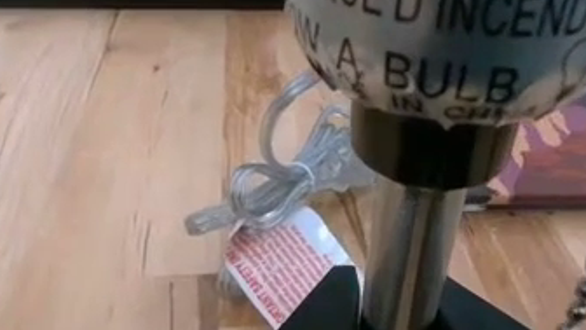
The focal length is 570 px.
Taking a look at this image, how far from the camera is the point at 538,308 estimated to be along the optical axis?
0.754ft

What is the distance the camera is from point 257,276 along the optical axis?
229mm

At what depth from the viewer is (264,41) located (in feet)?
1.432

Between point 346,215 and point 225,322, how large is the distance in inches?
3.23

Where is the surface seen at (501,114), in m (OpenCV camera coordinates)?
(0.024, -0.006, 0.063)

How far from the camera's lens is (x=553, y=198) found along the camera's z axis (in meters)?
0.277

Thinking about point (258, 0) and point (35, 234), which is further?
point (258, 0)

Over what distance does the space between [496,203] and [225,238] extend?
0.136 m

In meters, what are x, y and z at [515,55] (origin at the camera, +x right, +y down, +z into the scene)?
(0.024, -0.012, 0.059)

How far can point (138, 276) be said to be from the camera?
0.247m

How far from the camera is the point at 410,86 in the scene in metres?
0.063

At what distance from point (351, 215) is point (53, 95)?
8.09 inches

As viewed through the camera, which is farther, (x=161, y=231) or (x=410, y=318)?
(x=161, y=231)

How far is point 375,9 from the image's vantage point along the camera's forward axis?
0.061 m

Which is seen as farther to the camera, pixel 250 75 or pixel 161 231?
pixel 250 75

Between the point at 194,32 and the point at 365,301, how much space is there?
15.36 inches

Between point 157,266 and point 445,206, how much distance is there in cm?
19.9

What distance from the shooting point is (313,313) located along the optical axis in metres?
0.080

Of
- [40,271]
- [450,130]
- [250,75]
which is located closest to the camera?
[450,130]

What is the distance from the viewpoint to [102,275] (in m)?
0.247

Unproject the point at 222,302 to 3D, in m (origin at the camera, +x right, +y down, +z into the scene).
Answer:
(-0.029, 0.058, 0.237)

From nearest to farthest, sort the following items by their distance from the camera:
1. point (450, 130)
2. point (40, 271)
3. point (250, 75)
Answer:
point (450, 130), point (40, 271), point (250, 75)

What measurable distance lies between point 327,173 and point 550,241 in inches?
4.50
